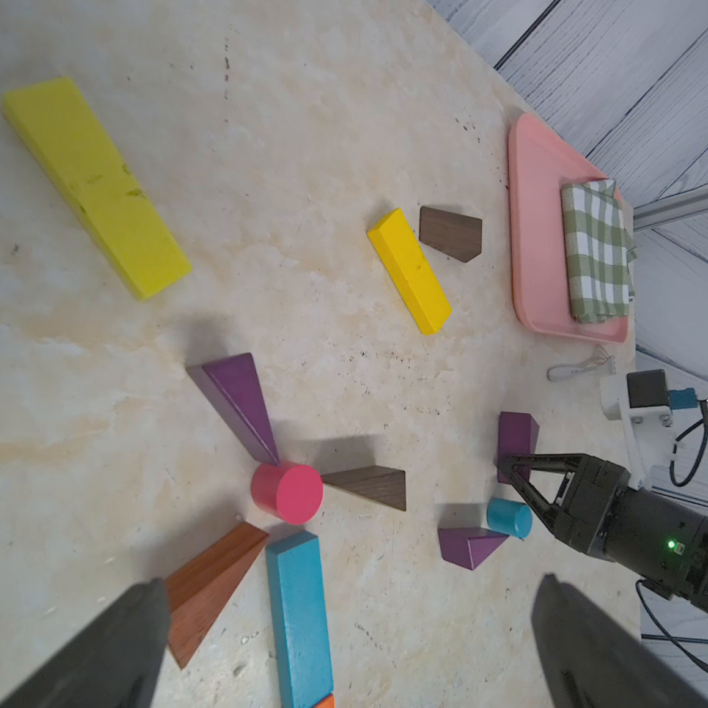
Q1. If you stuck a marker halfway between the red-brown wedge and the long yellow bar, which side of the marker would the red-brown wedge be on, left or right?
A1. Right

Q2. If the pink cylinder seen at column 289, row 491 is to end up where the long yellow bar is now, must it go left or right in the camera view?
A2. Left

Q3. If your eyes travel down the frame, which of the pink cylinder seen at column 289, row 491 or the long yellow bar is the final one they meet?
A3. The pink cylinder

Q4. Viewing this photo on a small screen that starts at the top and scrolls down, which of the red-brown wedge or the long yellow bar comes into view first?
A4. The long yellow bar

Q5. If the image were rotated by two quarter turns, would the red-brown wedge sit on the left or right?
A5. Right

